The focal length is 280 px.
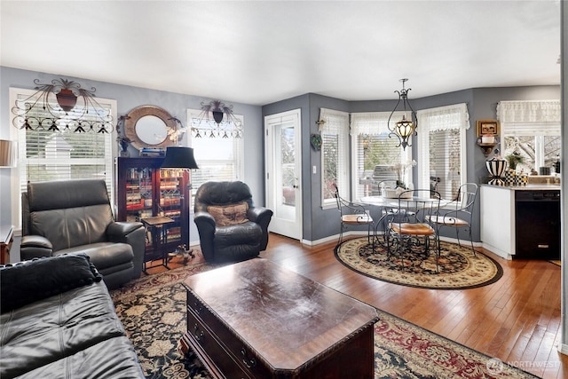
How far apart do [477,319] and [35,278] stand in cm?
319

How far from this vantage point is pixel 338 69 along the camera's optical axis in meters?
3.42

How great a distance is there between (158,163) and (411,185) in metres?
3.73

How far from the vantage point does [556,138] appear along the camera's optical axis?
4316 millimetres

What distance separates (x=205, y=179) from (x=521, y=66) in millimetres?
4604

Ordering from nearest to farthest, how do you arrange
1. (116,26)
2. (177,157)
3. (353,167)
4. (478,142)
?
(116,26) < (177,157) < (478,142) < (353,167)

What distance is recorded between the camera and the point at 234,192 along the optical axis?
4316 mm

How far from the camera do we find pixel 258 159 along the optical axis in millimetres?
5441

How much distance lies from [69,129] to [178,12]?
8.22 feet

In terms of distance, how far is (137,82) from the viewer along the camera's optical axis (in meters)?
3.88

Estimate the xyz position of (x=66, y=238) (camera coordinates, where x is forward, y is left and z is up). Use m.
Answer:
(2.99, 2.31, -0.52)

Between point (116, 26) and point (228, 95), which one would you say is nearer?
point (116, 26)

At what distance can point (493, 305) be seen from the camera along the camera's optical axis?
99.6 inches

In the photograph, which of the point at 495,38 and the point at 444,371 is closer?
the point at 444,371

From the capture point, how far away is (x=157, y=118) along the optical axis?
13.8ft

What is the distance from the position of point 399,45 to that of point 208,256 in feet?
10.5

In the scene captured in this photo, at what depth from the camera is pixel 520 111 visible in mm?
4246

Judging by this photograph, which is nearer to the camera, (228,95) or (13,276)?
(13,276)

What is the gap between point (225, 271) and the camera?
219 cm

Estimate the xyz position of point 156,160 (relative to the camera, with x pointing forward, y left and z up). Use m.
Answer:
(3.86, 1.74, 0.40)

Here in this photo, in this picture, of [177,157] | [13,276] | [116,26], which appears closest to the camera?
[13,276]

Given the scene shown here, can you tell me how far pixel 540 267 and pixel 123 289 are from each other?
484cm

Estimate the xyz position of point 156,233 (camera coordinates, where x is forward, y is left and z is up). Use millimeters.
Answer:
(3869, 1743, -607)
